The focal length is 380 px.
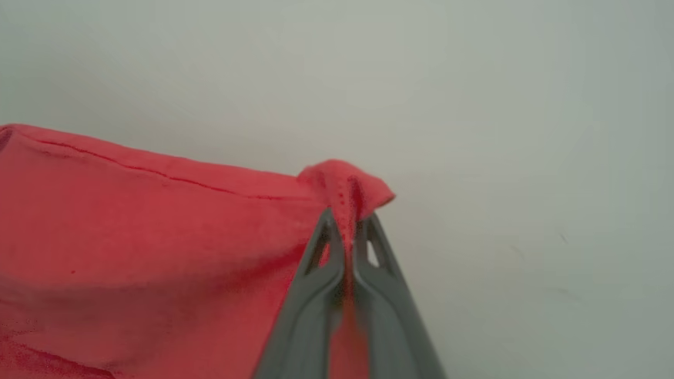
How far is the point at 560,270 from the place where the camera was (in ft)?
0.986

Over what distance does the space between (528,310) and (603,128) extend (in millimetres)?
170

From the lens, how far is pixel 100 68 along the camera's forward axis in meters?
0.349

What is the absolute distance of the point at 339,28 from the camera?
26.9 cm

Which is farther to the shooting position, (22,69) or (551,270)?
(22,69)

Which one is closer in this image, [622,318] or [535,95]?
[535,95]

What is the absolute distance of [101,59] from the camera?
1.127 ft

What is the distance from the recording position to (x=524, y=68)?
0.243m

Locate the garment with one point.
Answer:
(84,254)

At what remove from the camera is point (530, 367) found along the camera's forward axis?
0.357 m

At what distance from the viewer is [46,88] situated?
0.381 m

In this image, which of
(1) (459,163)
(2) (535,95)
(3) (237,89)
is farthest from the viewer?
(3) (237,89)

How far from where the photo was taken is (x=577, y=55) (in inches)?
9.09

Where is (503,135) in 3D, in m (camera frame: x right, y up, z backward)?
(0.118, 0.039, -0.266)

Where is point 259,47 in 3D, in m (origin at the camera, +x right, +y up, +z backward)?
(-0.060, 0.110, -0.294)

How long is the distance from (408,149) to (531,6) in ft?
0.400

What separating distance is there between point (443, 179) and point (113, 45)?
0.307 meters

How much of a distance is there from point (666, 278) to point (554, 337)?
0.336 ft
